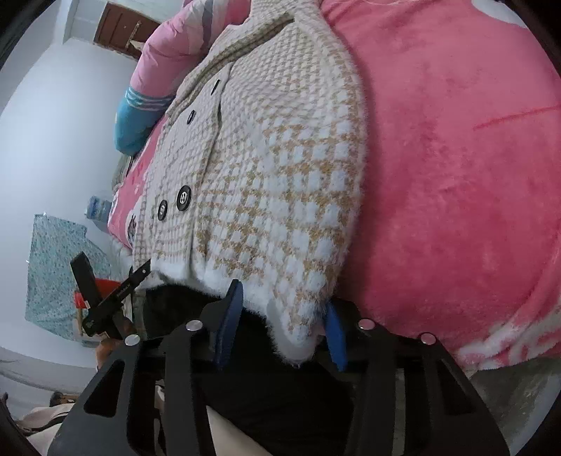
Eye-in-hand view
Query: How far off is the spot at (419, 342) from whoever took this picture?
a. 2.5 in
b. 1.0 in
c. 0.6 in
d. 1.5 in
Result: a.
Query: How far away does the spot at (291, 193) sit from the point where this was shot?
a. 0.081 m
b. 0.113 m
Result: b.
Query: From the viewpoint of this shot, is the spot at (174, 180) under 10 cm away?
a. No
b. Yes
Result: a.
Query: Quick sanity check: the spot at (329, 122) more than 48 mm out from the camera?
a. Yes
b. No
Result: a.
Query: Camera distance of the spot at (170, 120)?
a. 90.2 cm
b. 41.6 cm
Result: b.
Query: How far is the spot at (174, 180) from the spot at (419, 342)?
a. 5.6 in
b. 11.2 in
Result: b.
